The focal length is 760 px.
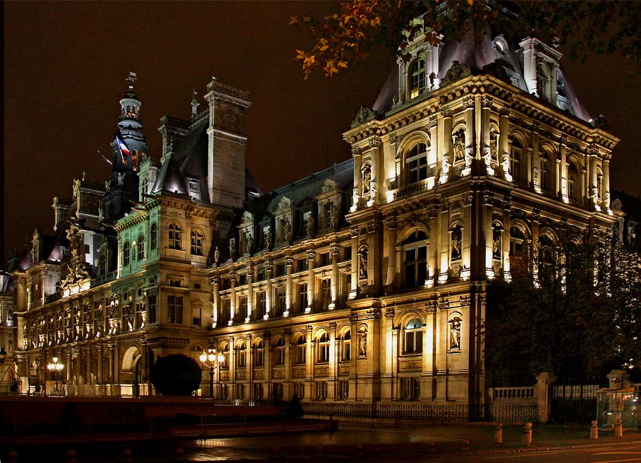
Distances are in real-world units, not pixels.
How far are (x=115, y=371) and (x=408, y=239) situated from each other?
124 ft

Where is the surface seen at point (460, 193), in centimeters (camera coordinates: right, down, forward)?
(777, -209, 4247)

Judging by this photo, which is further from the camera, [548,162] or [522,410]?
[548,162]

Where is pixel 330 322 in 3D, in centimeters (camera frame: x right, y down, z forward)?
(70, 633, 5284)

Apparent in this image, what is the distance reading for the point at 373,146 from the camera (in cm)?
4950

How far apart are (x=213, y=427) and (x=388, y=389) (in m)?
16.8

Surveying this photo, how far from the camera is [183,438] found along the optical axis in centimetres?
2964

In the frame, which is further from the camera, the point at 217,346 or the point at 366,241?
the point at 217,346

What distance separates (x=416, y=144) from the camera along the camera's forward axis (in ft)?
156

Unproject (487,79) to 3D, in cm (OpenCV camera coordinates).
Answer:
(934, -848, 4269)

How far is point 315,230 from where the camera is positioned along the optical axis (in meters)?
57.2

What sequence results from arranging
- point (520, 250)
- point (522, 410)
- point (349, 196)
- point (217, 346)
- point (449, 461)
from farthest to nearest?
point (217, 346) → point (349, 196) → point (520, 250) → point (522, 410) → point (449, 461)

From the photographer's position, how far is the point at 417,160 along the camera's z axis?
47281 millimetres

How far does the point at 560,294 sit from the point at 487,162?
28.0 ft

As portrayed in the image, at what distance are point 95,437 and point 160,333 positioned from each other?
1459 inches

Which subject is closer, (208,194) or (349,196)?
(349,196)

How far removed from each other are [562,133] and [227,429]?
1153 inches

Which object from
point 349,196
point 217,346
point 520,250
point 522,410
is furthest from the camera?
point 217,346

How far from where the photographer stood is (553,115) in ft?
155

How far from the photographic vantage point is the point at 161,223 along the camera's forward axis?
65.4 meters

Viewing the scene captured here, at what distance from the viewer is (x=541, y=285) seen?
3969 centimetres

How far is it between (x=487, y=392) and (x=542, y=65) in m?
21.7

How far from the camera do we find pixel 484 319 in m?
40.6
